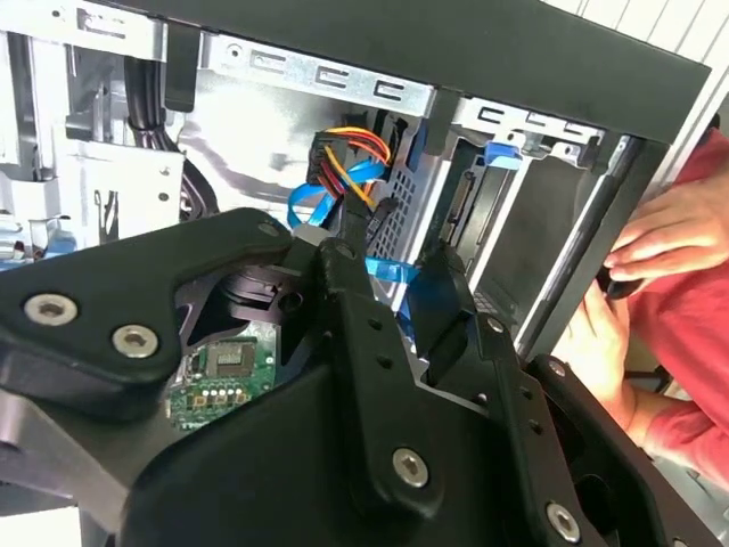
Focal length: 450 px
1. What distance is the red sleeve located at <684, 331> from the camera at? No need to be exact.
about 68 centimeters
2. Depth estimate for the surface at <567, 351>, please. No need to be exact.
about 54 centimeters
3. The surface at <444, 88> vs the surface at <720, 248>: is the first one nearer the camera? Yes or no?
yes
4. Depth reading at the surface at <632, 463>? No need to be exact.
about 9 centimeters
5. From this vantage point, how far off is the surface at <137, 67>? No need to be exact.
about 16 centimeters
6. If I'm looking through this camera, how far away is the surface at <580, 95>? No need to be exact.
about 19 centimeters
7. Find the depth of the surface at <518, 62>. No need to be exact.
about 17 centimeters
